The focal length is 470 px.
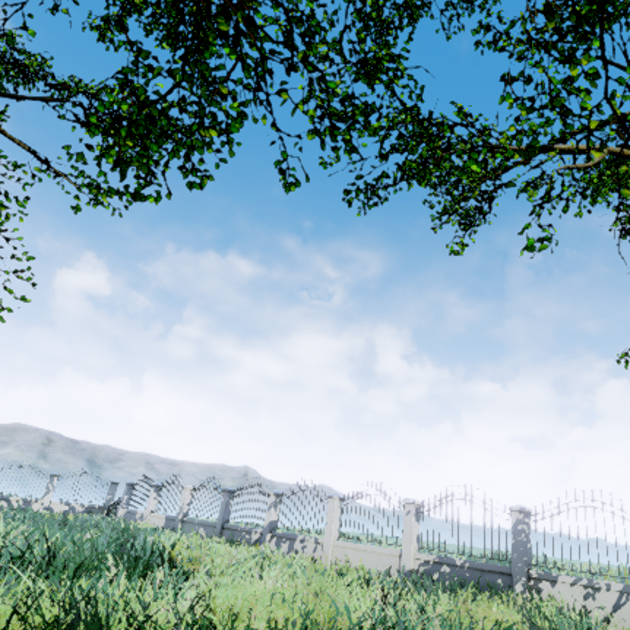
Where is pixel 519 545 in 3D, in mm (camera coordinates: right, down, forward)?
(4881, 5426, 10603)

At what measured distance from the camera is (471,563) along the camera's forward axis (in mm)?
11431

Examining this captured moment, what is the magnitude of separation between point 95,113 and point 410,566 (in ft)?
71.5

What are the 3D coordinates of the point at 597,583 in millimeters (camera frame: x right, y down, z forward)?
(5965, 5633, 9269)

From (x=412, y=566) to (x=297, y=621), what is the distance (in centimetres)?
790

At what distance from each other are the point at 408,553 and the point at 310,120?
37.6ft

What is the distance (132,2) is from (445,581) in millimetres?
25715

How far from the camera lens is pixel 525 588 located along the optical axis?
1019 centimetres

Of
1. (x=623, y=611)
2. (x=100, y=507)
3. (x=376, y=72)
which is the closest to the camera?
(x=623, y=611)

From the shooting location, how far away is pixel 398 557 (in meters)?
13.1

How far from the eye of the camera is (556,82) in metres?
8.20

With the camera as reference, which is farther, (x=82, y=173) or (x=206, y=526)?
(x=82, y=173)

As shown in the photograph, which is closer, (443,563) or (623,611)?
(623,611)

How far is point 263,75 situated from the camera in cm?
974

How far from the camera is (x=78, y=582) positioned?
606 cm

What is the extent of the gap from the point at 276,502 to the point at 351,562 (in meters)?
4.55

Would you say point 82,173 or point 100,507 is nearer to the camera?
point 82,173

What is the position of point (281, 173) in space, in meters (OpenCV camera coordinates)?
(-0.72, -3.42, 11.33)

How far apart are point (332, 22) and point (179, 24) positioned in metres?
9.90

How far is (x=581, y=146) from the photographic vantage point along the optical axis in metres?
16.9

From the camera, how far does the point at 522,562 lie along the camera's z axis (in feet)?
34.2

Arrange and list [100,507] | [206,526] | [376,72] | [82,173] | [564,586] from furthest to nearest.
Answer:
[100,507] > [82,173] > [206,526] > [376,72] > [564,586]

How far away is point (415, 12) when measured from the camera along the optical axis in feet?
60.3
